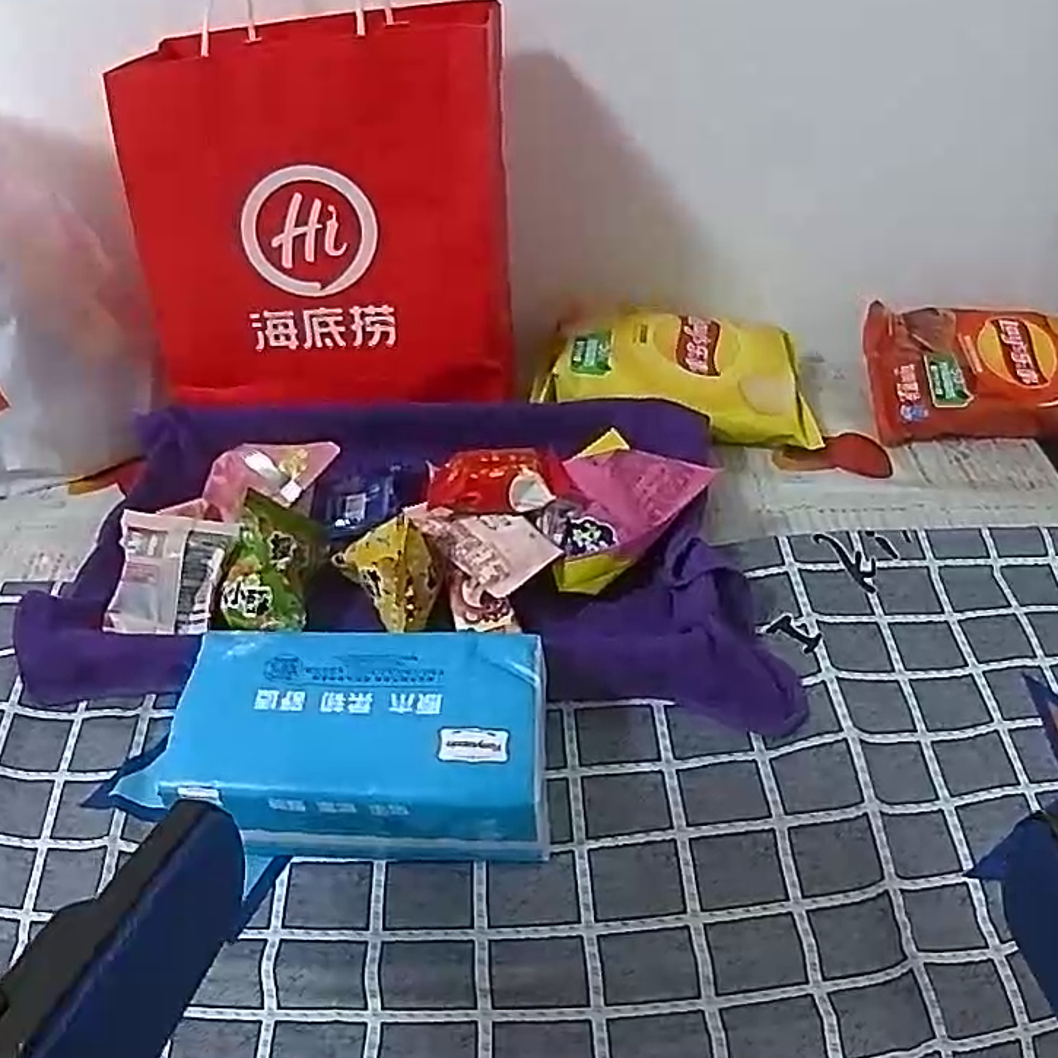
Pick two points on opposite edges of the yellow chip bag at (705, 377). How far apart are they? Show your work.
True span ≈ 16.4 cm
Edge pixels: (555, 358), (798, 390)
Span in the image = √((798 − 555)² + (390 − 358)²) = 245 px
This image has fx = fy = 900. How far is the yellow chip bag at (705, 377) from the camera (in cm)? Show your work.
Distance = focal length × true span ÷ span in the image = 900 × 16.4 ÷ 245 = 60.2 cm
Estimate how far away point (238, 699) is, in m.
0.34
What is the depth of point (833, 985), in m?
0.32
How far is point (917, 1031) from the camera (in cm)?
29.5
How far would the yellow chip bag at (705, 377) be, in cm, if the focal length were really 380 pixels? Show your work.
Distance = focal length × true span ÷ span in the image = 380 × 16.4 ÷ 245 = 25.4 cm
